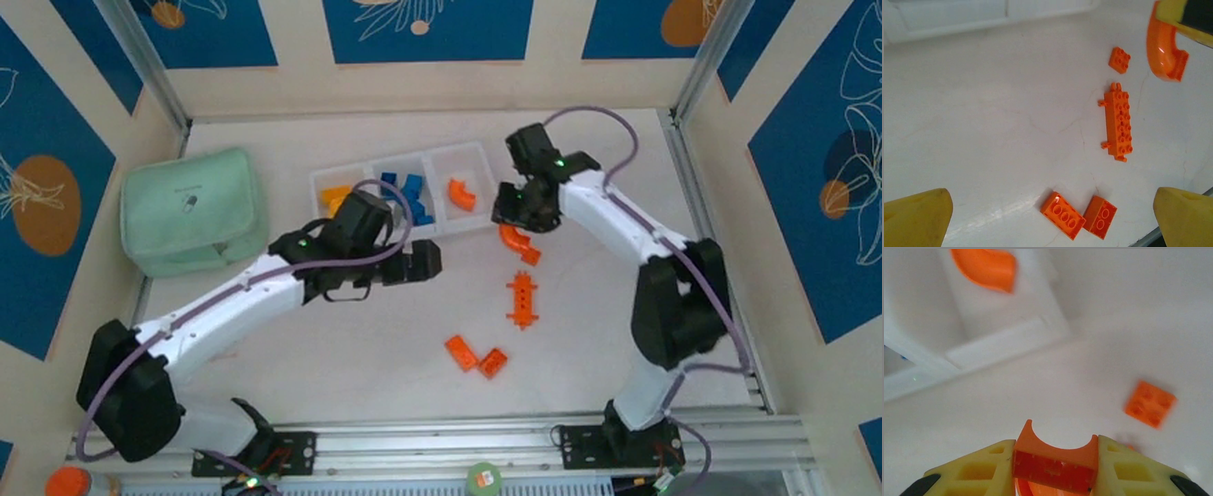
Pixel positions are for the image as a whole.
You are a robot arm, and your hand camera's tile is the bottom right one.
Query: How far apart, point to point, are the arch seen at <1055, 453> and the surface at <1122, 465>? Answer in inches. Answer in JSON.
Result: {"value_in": 0.9}
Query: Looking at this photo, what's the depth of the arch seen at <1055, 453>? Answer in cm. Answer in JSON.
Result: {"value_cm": 7.6}
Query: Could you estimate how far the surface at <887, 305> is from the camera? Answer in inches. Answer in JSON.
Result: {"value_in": 6.0}
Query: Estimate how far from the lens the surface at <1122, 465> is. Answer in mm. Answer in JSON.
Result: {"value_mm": 71}
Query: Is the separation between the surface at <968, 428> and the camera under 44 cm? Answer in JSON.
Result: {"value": true}
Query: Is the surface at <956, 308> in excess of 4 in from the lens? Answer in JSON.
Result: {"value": true}
